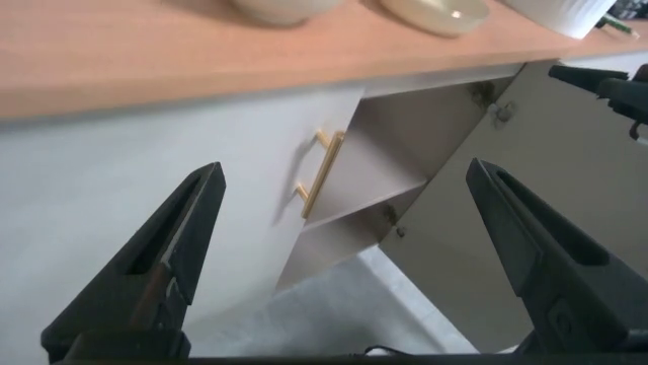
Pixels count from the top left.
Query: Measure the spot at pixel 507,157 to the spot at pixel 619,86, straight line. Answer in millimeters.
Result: Somewhere around 470 millimeters.
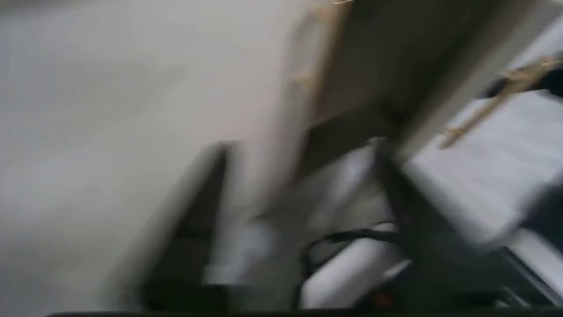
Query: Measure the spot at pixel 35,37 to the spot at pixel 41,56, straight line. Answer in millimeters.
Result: Somewhere around 19 millimeters.
